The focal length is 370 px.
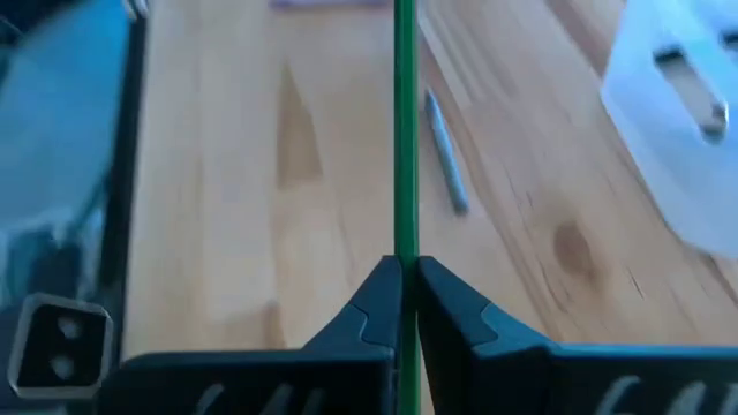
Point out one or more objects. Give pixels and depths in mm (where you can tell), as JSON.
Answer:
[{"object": "grey pencil", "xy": [445, 167], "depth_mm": 215}, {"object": "green pencil", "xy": [403, 127]}]

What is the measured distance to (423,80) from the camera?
0.822 feet

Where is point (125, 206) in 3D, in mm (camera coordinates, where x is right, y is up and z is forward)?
(-168, 2, 250)

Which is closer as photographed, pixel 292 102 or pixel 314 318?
pixel 314 318

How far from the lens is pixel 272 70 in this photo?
0.281 meters

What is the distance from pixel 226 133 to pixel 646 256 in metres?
0.260

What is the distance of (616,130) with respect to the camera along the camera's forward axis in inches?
8.18

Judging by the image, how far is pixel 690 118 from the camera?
0.665 feet

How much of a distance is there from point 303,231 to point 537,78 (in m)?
0.173

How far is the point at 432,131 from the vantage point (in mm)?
228

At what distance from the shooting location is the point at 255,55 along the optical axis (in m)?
0.293

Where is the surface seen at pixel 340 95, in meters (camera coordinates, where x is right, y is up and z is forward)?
(-0.024, 0.079, 0.258)

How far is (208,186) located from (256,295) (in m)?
0.086

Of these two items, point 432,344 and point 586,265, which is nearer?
point 432,344

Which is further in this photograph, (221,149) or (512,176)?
(221,149)

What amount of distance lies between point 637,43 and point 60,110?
43.5 centimetres

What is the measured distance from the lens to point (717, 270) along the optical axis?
0.169 metres

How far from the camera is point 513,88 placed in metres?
0.234
